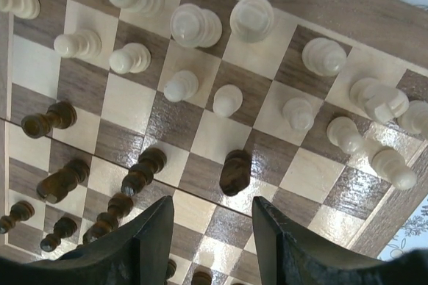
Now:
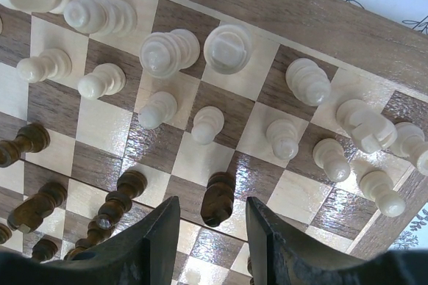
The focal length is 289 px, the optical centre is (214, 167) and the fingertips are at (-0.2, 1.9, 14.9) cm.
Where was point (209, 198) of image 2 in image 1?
[227, 170]
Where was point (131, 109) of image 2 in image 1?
[154, 87]
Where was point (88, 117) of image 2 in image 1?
[114, 96]
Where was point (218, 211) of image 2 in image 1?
[236, 181]
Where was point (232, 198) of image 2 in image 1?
[249, 172]
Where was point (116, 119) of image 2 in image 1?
[140, 97]
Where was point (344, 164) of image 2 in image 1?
[357, 136]
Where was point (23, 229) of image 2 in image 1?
[50, 199]
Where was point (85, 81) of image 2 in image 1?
[116, 55]
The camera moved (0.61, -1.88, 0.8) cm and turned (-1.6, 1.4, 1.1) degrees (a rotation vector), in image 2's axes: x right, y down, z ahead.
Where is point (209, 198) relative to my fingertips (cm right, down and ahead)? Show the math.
In image 1: (227, 170)
Lens distortion: small
Corrected for the turn = (227, 170) rotated by (1.6, -1.4, -1.1) degrees = (220, 162)
Shift in y = 162 - 198 = -36 px
Pixels from centre = 162 - 167 = -5 px
Depth = (focal length * move down - pixels from centre * move ahead) / shift = (289 * (-1.88) - (-5) * 0.8) / (-36) = (-543.32 - (-4)) / (-36) = -539.32 / (-36) = 15.0 cm
Right of the camera = (x - centre x) * depth / focal length = (209 - 214) * 15.0 / 289 = -0.3 cm
Down from the camera = (y - centre y) * depth / focal length = (198 - 167) * 15.0 / 289 = 1.6 cm
From the fingertips = (right, down, depth) - fingertips = (-0.3, 1.6, 15.0) - (-0.2, 1.9, 14.9) = (-0.1, -0.3, 0.1) cm
Between the fingers? yes
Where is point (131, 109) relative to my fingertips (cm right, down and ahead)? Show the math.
In image 1: (154, 87)
Lens distortion: small
Corrected for the turn = (154, 87) rotated by (1.6, -1.4, -1.1) degrees = (144, 79)
Shift in y = 79 - 109 = -30 px
Pixels from centre = 79 - 167 = -88 px
Depth = (focal length * move down - pixels from centre * move ahead) / shift = (289 * (-1.88) - (-88) * 0.8) / (-30) = (-543.32 - (-70.4)) / (-30) = -472.92 / (-30) = 15.8 cm
Right of the camera = (x - centre x) * depth / focal length = (131 - 214) * 15.8 / 289 = -4.5 cm
Down from the camera = (y - centre y) * depth / focal length = (109 - 167) * 15.8 / 289 = -3.2 cm
From the fingertips = (right, down, depth) - fingertips = (-4.5, -3.2, 15.8) - (-0.2, 1.9, 14.9) = (-4.3, -5.1, 0.9) cm
Between the fingers? no
